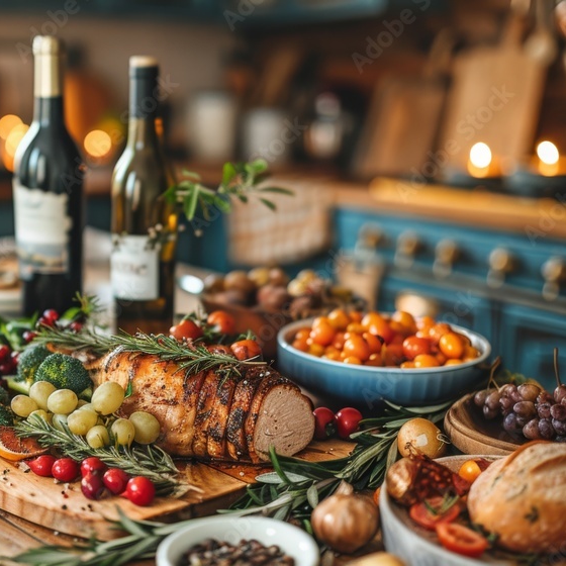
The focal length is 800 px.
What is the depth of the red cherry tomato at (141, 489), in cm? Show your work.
Endpoints: (122, 493), (155, 493)
Actual size ≈ 3.1 cm
Size in pixels = 155 - 122 = 33 px
Depth = focal length · actual size / size in pixels = 800 · 3.1 / 33 = 75.2 cm
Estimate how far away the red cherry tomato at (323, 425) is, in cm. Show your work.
Endpoints: (323, 406), (324, 439)
Actual size ≈ 3.9 cm
Size in pixels = √((324 - 323)² + (439 - 406)²) = 33 px
Depth = focal length · actual size / size in pixels = 800 · 3.9 / 33 = 94.5 cm
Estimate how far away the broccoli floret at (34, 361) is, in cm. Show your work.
Endpoints: (42, 344), (20, 378)
Actual size ≈ 4.9 cm
Size in pixels = √((42 - 20)² + (378 - 344)²) = 40 px
Depth = focal length · actual size / size in pixels = 800 · 4.9 / 40 = 98.0 cm
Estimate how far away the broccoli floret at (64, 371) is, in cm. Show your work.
Endpoints: (38, 367), (93, 387)
Actual size ≈ 6.7 cm
Size in pixels = √((93 - 38)² + (387 - 367)²) = 59 px
Depth = focal length · actual size / size in pixels = 800 · 6.7 / 59 = 90.8 cm
